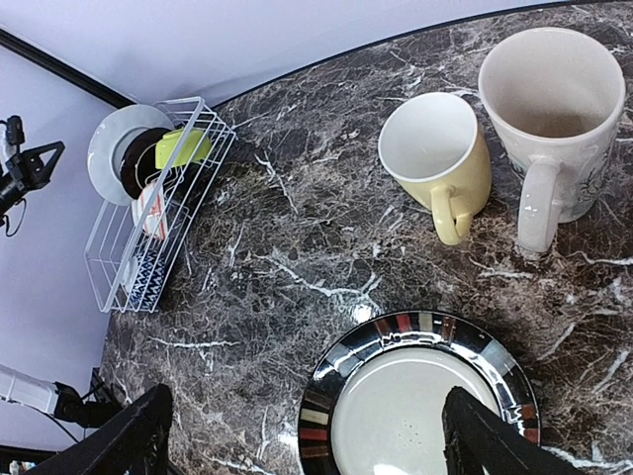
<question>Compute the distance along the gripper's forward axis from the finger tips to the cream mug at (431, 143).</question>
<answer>Approximately 0.210 m.</answer>
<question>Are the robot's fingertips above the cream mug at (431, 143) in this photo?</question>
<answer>No.</answer>
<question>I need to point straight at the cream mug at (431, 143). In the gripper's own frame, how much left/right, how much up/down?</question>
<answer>Move 0.103 m right and 0.045 m up.</answer>
